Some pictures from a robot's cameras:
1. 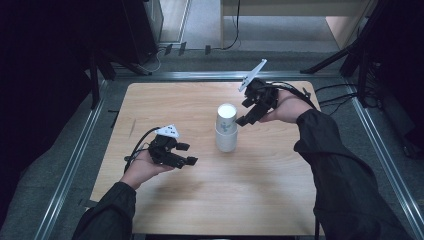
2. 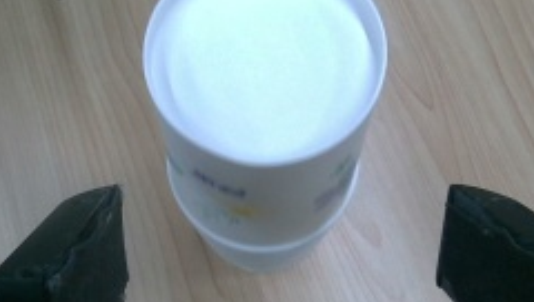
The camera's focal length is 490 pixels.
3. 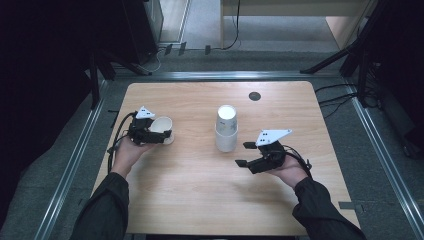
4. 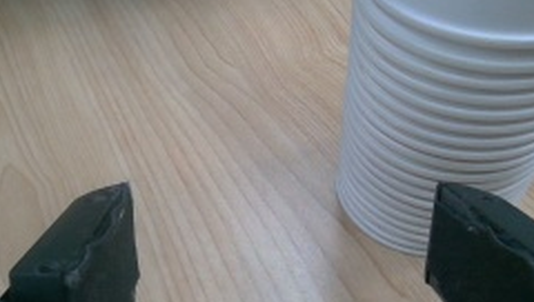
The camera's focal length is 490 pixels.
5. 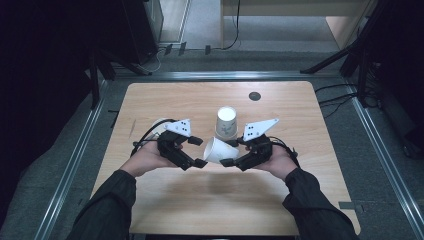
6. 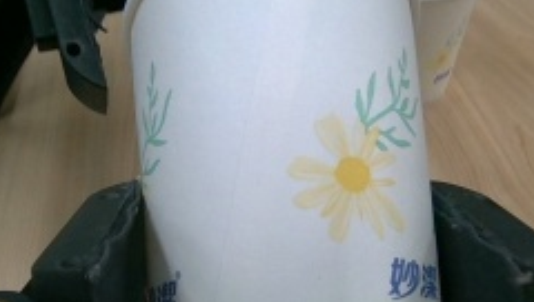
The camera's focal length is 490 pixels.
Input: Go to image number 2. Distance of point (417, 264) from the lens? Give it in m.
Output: About 0.274 meters.
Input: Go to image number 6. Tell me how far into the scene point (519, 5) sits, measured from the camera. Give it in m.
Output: About 0.403 meters.
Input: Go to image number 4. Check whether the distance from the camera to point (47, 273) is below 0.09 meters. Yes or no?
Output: Yes.
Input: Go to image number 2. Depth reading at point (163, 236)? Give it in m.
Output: About 0.278 meters.
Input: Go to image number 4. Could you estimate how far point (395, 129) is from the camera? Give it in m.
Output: About 0.149 meters.
